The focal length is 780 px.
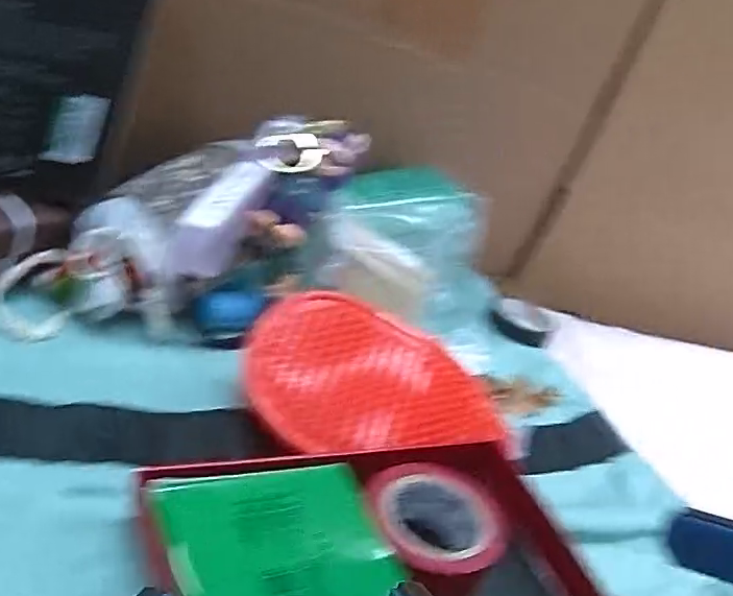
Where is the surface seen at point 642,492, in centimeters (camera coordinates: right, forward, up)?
(14.5, 37.8, -9.6)

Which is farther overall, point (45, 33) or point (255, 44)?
point (255, 44)

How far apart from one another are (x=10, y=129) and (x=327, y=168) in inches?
5.69

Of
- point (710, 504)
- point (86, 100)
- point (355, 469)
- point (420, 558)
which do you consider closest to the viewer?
point (420, 558)

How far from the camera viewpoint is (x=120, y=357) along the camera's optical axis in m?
0.31

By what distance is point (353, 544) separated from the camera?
0.716 ft

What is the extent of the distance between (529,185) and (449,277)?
13.6 cm

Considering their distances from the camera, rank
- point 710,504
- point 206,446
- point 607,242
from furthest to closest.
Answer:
point 607,242, point 710,504, point 206,446

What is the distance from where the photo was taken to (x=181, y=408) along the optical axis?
0.961 ft

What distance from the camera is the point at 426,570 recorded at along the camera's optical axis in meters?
0.22

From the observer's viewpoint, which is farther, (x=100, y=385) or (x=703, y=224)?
(x=703, y=224)

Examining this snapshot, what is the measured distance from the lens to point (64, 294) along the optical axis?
1.052ft

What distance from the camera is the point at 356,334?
330mm

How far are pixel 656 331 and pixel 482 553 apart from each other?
50.9cm

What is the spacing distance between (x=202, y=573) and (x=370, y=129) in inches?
12.16

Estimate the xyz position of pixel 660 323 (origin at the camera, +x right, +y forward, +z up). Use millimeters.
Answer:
(269, 679, -16)

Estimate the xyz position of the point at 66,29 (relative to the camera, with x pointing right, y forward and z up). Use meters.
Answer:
(-0.118, 0.290, 0.113)

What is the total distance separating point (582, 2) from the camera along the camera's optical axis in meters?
0.46

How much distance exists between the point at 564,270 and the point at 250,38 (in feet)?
1.03

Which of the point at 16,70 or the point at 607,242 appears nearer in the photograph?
the point at 16,70

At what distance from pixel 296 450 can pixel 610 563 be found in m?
0.15

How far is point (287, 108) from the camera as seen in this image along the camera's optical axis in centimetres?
41.3

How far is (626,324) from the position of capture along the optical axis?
659mm
